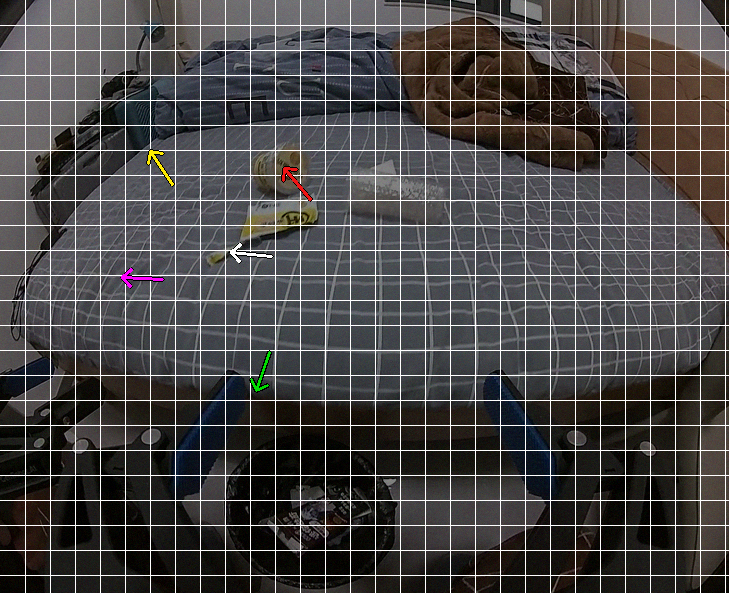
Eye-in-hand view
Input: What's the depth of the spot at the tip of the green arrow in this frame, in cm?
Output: 27.9 cm
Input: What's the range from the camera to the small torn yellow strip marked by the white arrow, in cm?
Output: 36.3 cm
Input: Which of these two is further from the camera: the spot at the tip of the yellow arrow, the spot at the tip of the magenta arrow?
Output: The spot at the tip of the yellow arrow
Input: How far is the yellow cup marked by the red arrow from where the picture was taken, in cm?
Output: 42.5 cm
